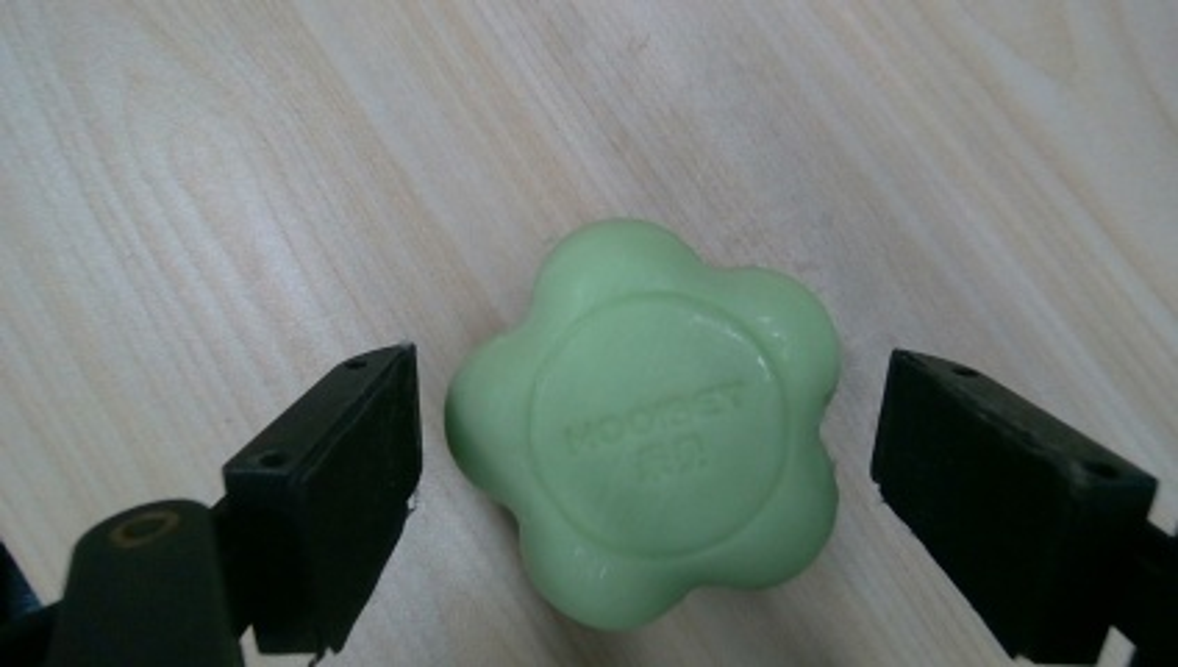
Guess how far the green soap at (x=634, y=409) is from the lens. (Unit: cm) Format: JSON Answer: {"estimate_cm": 8.9}
Is the green soap at (x=634, y=409) more than 4 cm wide, edge to edge? Format: JSON Answer: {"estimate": true}
